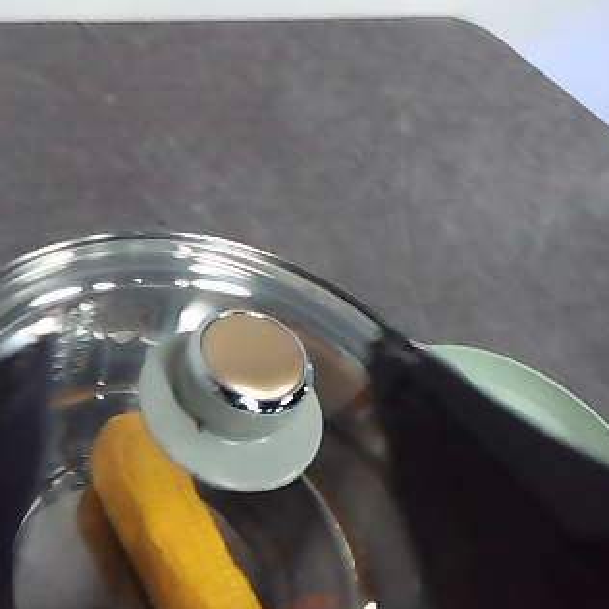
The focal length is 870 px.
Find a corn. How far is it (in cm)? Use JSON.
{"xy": [172, 542], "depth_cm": 32.7}
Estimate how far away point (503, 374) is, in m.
0.590
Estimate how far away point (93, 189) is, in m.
0.649
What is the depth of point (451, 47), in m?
1.037
